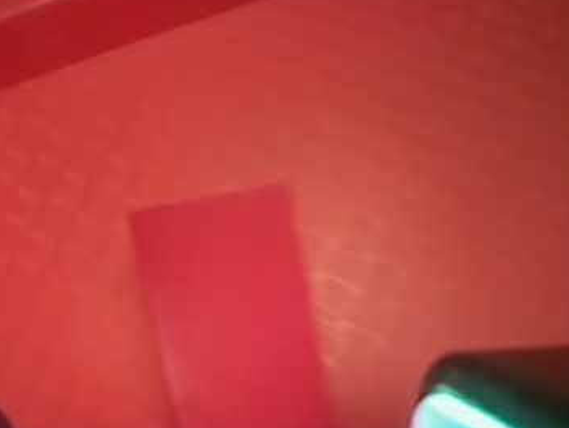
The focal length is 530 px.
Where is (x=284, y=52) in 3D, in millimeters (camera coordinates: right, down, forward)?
(0, -42, 143)

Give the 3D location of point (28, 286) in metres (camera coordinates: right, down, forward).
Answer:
(-0.060, 0.017, 0.119)

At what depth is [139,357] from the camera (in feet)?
0.383

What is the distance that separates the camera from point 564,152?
141 millimetres

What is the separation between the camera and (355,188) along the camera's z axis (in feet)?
0.436

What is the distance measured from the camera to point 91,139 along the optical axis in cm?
13.1

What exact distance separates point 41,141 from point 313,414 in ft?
0.305

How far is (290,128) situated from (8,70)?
74 mm

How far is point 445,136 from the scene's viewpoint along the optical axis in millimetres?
140

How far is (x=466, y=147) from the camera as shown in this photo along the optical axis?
139 mm

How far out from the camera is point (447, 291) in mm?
128

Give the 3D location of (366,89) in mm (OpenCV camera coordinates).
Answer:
(21, -32, 142)

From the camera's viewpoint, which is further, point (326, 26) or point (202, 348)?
point (326, 26)

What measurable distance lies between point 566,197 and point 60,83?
0.132 meters

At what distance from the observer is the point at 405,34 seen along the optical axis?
14.8 cm

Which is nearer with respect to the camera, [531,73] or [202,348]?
[202,348]

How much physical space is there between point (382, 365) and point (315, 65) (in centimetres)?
7.7

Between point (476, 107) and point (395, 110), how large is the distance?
0.021 metres

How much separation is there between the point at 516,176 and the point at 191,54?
0.088 meters

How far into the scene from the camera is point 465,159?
0.138 meters
